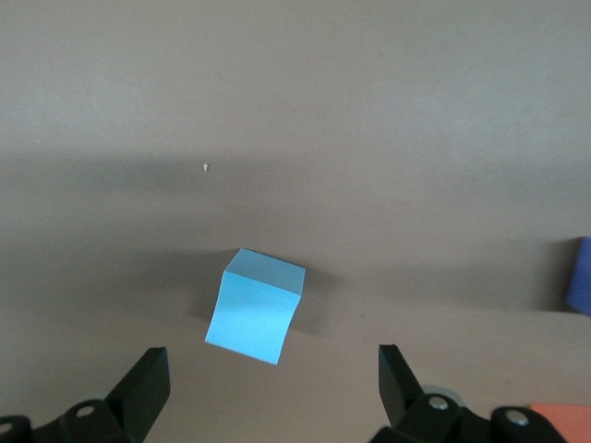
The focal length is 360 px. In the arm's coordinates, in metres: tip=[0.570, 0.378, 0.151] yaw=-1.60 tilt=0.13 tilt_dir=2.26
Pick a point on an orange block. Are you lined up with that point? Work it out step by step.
Orange block: at (571, 419)
Going straight down, the gripper lands at: (301, 254)
Error right in the picture ≈ 0.247 m
Error up in the picture ≈ -0.153 m
Picture right, in the arm's axes = (cos(yaw), sin(yaw)) = (cos(-1.60), sin(-1.60)) = (-0.029, -1.000)
Picture up, in the arm's axes = (-sin(yaw), cos(yaw)) = (1.000, -0.029)
Move = error right × picture right + error up × picture up = 0.247 × (-0.029, -1.000) + (-0.153) × (1.000, -0.029) = (-0.160, -0.243) m
New position = tip + move = (0.570, 0.378) + (-0.160, -0.243) = (0.410, 0.135) m
Distance to move = √((-0.160)² + (-0.243)²) = 0.291 m
Lined up (within 0.02 m)? 0.291 ≥ 0.02, so no
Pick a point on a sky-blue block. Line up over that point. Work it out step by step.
Sky-blue block: at (261, 286)
Going straight down, the gripper lands at: (301, 254)
Error right in the picture ≈ -0.023 m
Error up in the picture ≈ -0.004 m
Picture right, in the arm's axes = (cos(yaw), sin(yaw)) = (cos(-1.60), sin(-1.60)) = (-0.029, -1.000)
Picture up, in the arm's axes = (-sin(yaw), cos(yaw)) = (1.000, -0.029)
Move = error right × picture right + error up × picture up = -0.023 × (-0.029, -1.000) + (-0.004) × (1.000, -0.029) = (-0.003, 0.023) m
New position = tip + move = (0.570, 0.378) + (-0.003, 0.023) = (0.567, 0.401) m
Distance to move = √((-0.003)² + 0.023²) = 0.023 m
Lined up before the move (within 0.02 m)? 0.023 ≥ 0.02, so no
